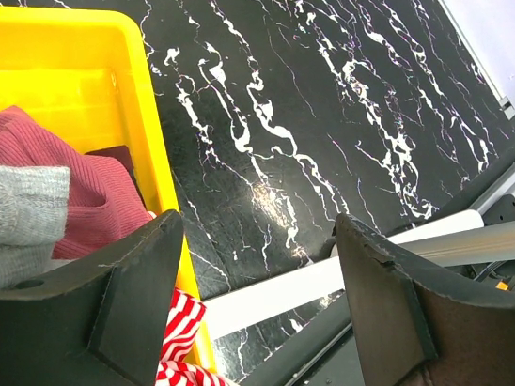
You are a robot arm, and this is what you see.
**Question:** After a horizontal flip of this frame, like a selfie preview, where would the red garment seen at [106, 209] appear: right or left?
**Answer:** Right

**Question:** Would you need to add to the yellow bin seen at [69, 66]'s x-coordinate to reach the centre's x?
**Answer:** Yes

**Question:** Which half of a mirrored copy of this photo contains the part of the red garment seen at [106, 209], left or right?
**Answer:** Right

